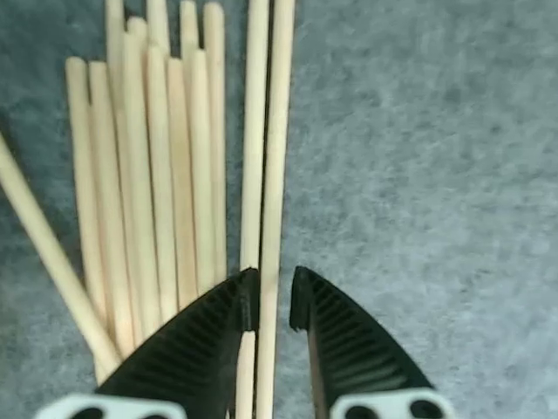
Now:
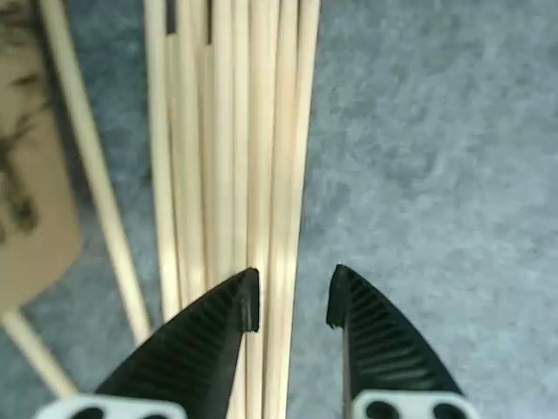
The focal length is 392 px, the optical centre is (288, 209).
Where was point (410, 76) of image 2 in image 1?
[311, 128]
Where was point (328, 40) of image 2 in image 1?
[227, 100]
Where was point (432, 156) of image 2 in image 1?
[345, 203]
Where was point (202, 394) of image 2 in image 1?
on the gripper
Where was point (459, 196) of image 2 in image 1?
[377, 241]
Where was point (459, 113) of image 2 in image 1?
[365, 159]
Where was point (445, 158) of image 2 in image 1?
[358, 204]
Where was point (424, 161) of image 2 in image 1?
[337, 208]
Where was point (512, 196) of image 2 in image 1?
[432, 237]
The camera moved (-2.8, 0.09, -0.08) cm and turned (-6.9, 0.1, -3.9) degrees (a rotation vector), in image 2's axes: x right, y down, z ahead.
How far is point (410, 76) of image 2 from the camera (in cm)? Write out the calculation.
Same point in image 1: (311, 128)
Lens distortion: small
Without the rotation = (311, 128) rotated by (6.9, -0.1, 3.9) degrees = (318, 79)
Parallax in x = 318 − 410 = -92 px
Pixels from centre = 318 − 288 = 30 px
Depth = (focal length × move right − pixels from centre × move ahead) / parallax = (392 × (-2.8) − 30 × (-0.08)) / (-92) = (-1097.6 − (-2.4)) / (-92) = -1095.2 / (-92) = 11.9 cm
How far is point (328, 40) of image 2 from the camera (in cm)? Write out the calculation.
Same point in image 1: (227, 100)
Lens distortion: small
Without the rotation = (227, 100) rotated by (6.9, -0.1, 3.9) degrees = (233, 43)
Parallax in x = 233 − 328 = -95 px
Pixels from centre = 233 − 288 = -55 px
Depth = (focal length × move right − pixels from centre × move ahead) / parallax = (392 × (-2.8) − (-55) × (-0.08)) / (-95) = (-1097.6 − 4.4) / (-95) = -1102 / (-95) = 11.6 cm
